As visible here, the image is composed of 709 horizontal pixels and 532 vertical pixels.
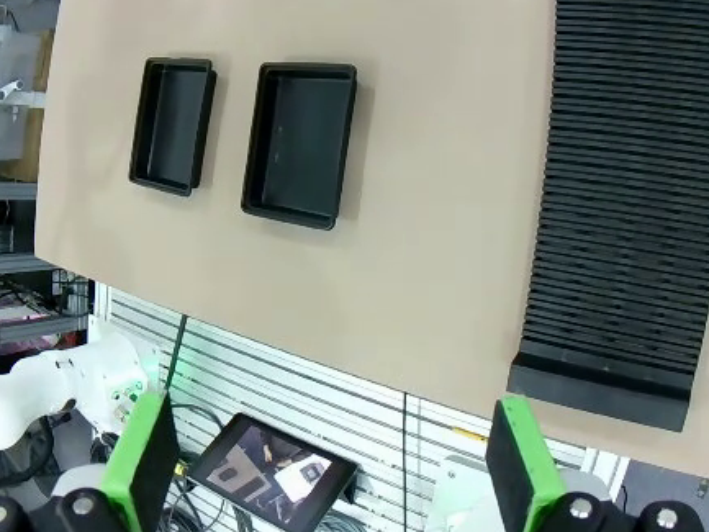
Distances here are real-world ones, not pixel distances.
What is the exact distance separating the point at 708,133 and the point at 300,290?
0.496 metres

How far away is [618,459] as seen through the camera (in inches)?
26.35

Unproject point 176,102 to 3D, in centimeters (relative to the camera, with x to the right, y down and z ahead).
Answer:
(-26.2, -24.1, 81.3)

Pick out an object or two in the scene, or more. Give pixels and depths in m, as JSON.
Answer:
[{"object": "long black slotted rack", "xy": [636, 151], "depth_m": 0.496}]

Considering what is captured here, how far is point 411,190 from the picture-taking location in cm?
63.9

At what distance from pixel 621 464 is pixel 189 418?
75.6cm

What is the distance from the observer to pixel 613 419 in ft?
1.764

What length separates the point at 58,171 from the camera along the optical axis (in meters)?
0.988

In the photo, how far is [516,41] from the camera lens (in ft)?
1.846

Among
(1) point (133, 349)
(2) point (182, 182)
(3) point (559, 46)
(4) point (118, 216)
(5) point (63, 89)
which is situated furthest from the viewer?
(1) point (133, 349)

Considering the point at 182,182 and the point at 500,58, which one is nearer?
the point at 500,58

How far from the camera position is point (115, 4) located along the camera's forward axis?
0.878 meters

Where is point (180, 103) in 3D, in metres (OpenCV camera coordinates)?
(-0.253, -0.237, 0.808)

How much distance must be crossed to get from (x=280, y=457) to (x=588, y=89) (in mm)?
692

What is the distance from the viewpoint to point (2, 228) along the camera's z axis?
2.313m

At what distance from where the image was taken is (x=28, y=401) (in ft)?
2.847

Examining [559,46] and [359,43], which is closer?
[559,46]
